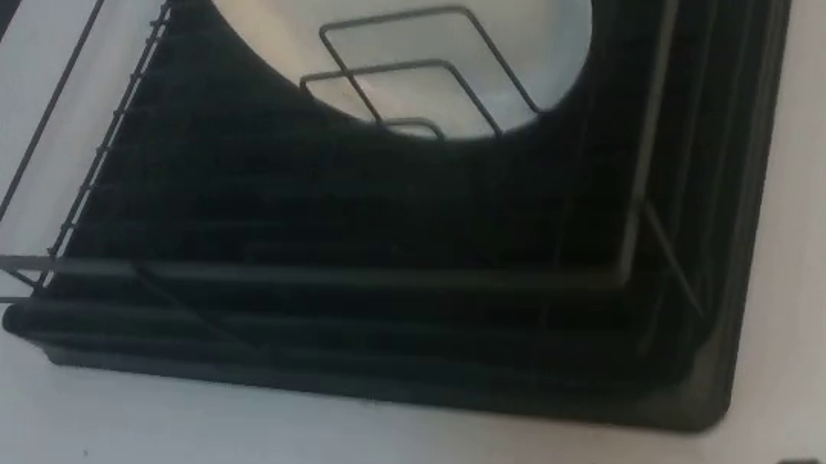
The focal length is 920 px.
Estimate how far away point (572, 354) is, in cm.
39.2
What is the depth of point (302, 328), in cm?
47.1
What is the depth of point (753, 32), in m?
0.432
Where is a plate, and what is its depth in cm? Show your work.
Location: (436, 25)
Opposite edges: (260, 55), (586, 55)
Size in the image = 586 - 260 = 326 px
Real size ≈ 16.5 cm
Depth = focal length * real size / size in the image = 920 * 16.5 / 326 = 46.6 cm
